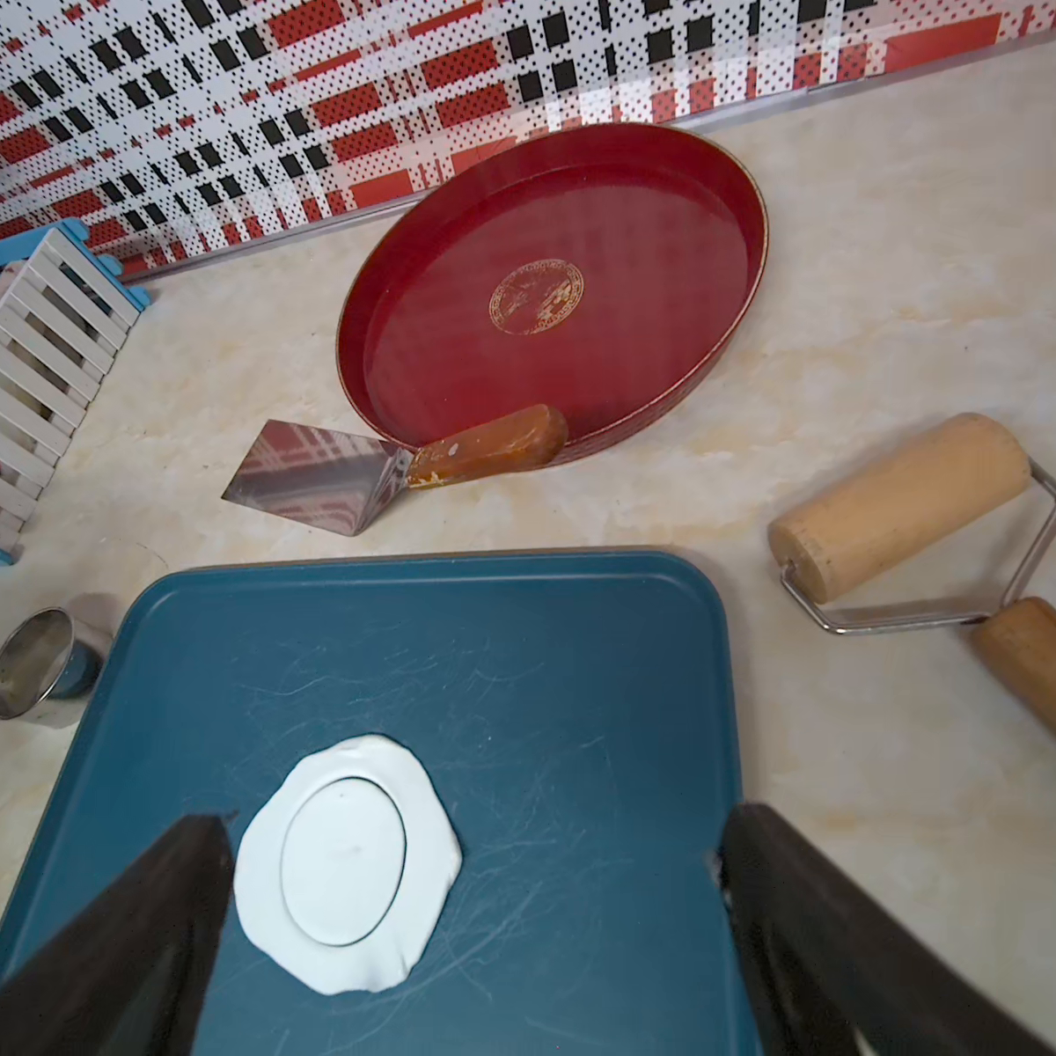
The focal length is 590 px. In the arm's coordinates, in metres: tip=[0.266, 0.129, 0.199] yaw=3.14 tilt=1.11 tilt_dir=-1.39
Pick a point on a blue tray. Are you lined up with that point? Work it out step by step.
Blue tray: at (540, 669)
Going straight down, the gripper lands at: (623, 920)
Error right in the image ≈ -0.025 m
Error up in the image ≈ 0.098 m
Image right, in the arm's axes = (cos(yaw), sin(yaw)) = (cos(3.14), sin(3.14)) = (-1.000, 0.002)
Image up, in the arm's axes = (-sin(yaw), cos(yaw)) = (-0.002, -1.000)
Move = error right · image right + error up · image up = -0.025 · (-1.000, 0.002) + 0.098 · (-0.002, -1.000) = (0.025, -0.098) m
Goal = tip + move = (0.266, 0.129) + (0.025, -0.098) = (0.291, 0.031) m
Distance to move = √(0.025² + (-0.098)²) = 0.101 m
Lined up (within 0.02 m)? 0.101 ≥ 0.02, so no
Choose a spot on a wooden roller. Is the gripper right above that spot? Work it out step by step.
Wooden roller: at (957, 471)
Going straight down, the gripper lands at: (623, 920)
Error right in the image ≈ 0.160 m
Error up in the image ≈ 0.141 m
Image right, in the arm's axes = (cos(yaw), sin(yaw)) = (cos(3.14), sin(3.14)) = (-1.000, 0.002)
Image up, in the arm's axes = (-sin(yaw), cos(yaw)) = (-0.002, -1.000)
Move = error right · image right + error up · image up = 0.160 · (-1.000, 0.002) + 0.141 · (-0.002, -1.000) = (-0.160, -0.141) m
Goal = tip + move = (0.266, 0.129) + (-0.160, -0.141) = (0.106, -0.012) m
Distance to move = √((-0.160)² + (-0.141)²) = 0.213 m
Lined up (within 0.02 m)? 0.213 ≥ 0.02, so no
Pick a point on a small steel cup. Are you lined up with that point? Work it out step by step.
Small steel cup: at (47, 662)
Going straight down, the gripper lands at: (623, 920)
Error right in the image ≈ -0.345 m
Error up in the image ≈ 0.132 m
Image right, in the arm's axes = (cos(yaw), sin(yaw)) = (cos(3.14), sin(3.14)) = (-1.000, 0.002)
Image up, in the arm's axes = (-sin(yaw), cos(yaw)) = (-0.002, -1.000)
Move = error right · image right + error up · image up = -0.345 · (-1.000, 0.002) + 0.132 · (-0.002, -1.000) = (0.345, -0.133) m
Goal = tip + move = (0.266, 0.129) + (0.345, -0.133) = (0.611, -0.004) m
Distance to move = √(0.345² + (-0.133)²) = 0.370 m
Lined up (within 0.02 m)? 0.370 ≥ 0.02, so no
